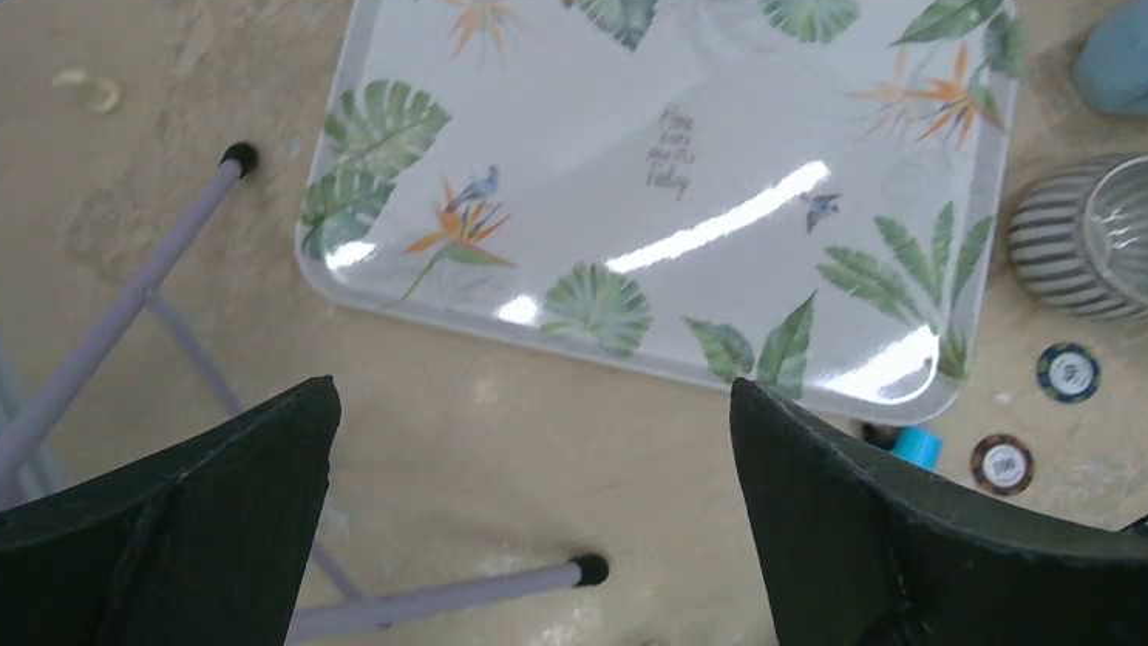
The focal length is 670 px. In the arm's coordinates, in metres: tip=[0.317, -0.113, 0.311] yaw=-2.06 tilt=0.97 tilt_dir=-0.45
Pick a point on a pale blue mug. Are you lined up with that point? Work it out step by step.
Pale blue mug: at (1144, 70)
Where the gripper would land if lowered straight down: (578, 373)
Error right in the picture ≈ 0.337 m
Error up in the picture ≈ 0.178 m
Picture right, in the arm's axes = (cos(yaw), sin(yaw)) = (cos(-2.06), sin(-2.06)) = (-0.470, -0.883)
Picture up, in the arm's axes = (-sin(yaw), cos(yaw)) = (0.883, -0.470)
Move = error right × picture right + error up × picture up = 0.337 × (-0.470, -0.883) + 0.178 × (0.883, -0.470) = (-0.001, -0.381) m
Goal = tip + move = (0.317, -0.113) + (-0.001, -0.381) = (0.316, -0.494) m
Length of the move = √((-0.001)² + (-0.381)²) = 0.381 m
Lined up (within 0.02 m)? 0.381 ≥ 0.02, so no
